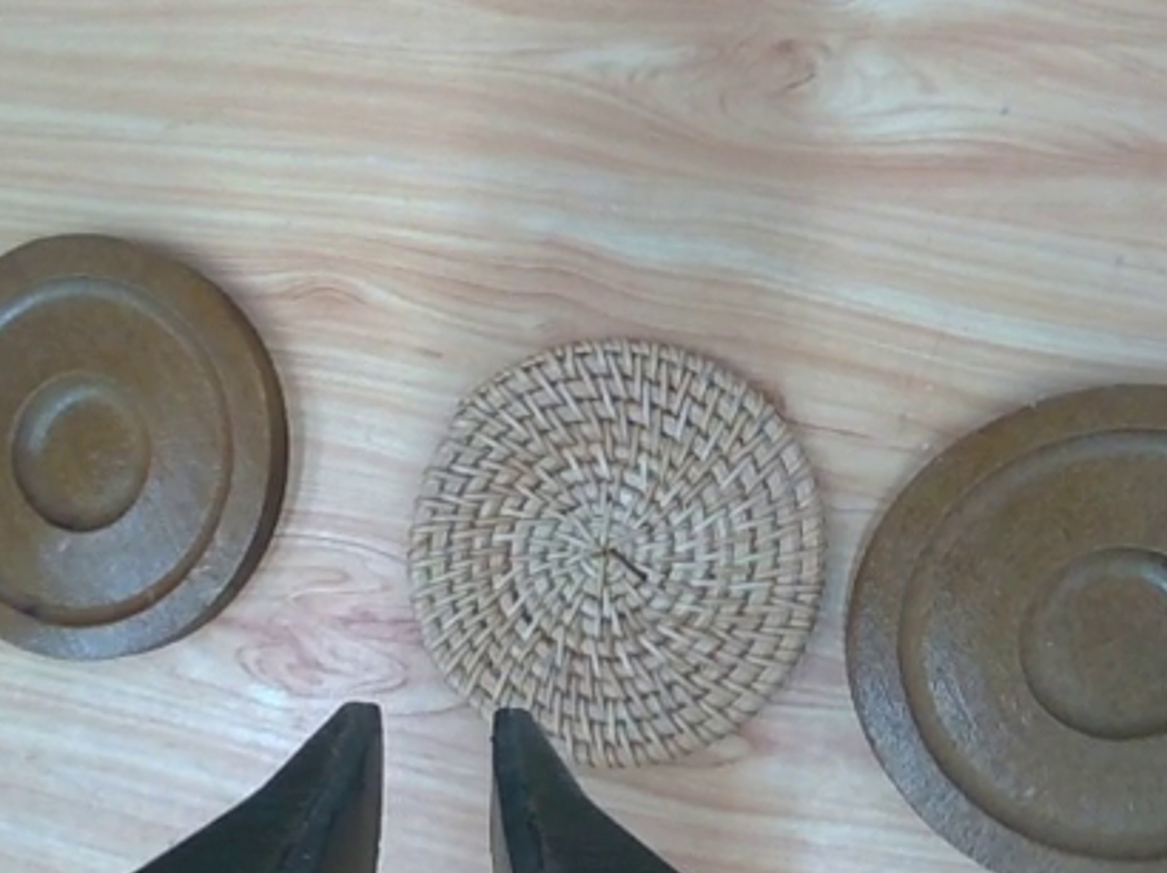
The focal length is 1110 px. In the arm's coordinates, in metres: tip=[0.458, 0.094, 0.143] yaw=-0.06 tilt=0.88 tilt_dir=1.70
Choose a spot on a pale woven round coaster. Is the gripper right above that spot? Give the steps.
Pale woven round coaster: at (619, 518)
Spot straight below the gripper: (564, 671)
Gap right in the image ≈ 0.013 m
Gap up in the image ≈ 0.036 m
Image right, in the arm's axes = (cos(yaw), sin(yaw)) = (cos(-0.06), sin(-0.06)) = (0.998, -0.060)
Image up, in the arm's axes = (-sin(yaw), cos(yaw)) = (0.060, 0.998)
Move = gap right * image right + gap up * image up = 0.013 * (0.998, -0.060) + 0.036 * (0.060, 0.998) = (0.015, 0.035) m
Goal = tip + move = (0.458, 0.094) + (0.015, 0.035) = (0.473, 0.129) m
Length of the move = sqrt(0.015^2 + 0.035^2) = 0.038 m
Lined up (within 0.02 m)? 0.038 >= 0.02, so no
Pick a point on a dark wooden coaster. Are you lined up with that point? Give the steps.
Dark wooden coaster: at (1125, 632)
Spot straight below the gripper: (564, 671)
Gap right in the image ≈ 0.120 m
Gap up in the image ≈ 0.010 m
Image right, in the arm's axes = (cos(yaw), sin(yaw)) = (cos(-0.06), sin(-0.06)) = (0.998, -0.060)
Image up, in the arm's axes = (-sin(yaw), cos(yaw)) = (0.060, 0.998)
Move = gap right * image right + gap up * image up = 0.120 * (0.998, -0.060) + 0.010 * (0.060, 0.998) = (0.120, 0.003) m
Goal = tip + move = (0.458, 0.094) + (0.120, 0.003) = (0.578, 0.097) m
Length of the move = sqrt(0.120^2 + 0.003^2) = 0.120 m
Lined up (within 0.02 m)? 0.120 >= 0.02, so no
